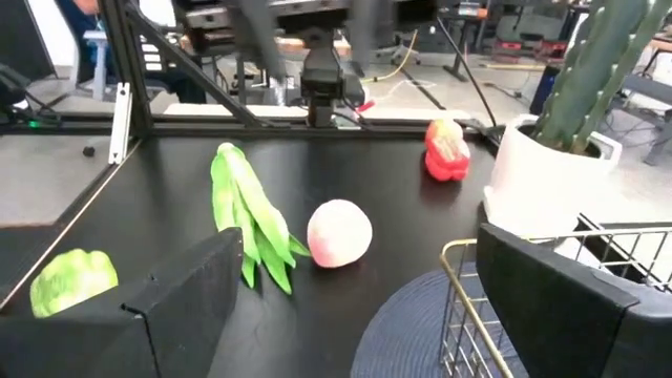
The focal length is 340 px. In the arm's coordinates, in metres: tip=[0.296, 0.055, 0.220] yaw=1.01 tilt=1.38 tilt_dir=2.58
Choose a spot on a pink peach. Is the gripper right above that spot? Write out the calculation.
Pink peach: at (339, 233)
Where the gripper would land: below the picture
Error right in the picture ≈ 0.003 m
Error up in the picture ≈ 0.215 m
Picture right, in the arm's axes = (cos(yaw), sin(yaw)) = (cos(1.01), sin(1.01)) = (0.532, 0.847)
Picture up, in the arm's axes = (-sin(yaw), cos(yaw)) = (-0.847, 0.532)
Move = error right × picture right + error up × picture up = 0.003 × (0.532, 0.847) + 0.215 × (-0.847, 0.532) = (-0.181, 0.117) m
Goal = tip + move = (0.296, 0.055) + (-0.181, 0.117) = (0.115, 0.172) m
Length of the move = √((-0.181)² + 0.117²) = 0.216 m
Lined up (within 0.02 m)? 0.216 ≥ 0.02, so no
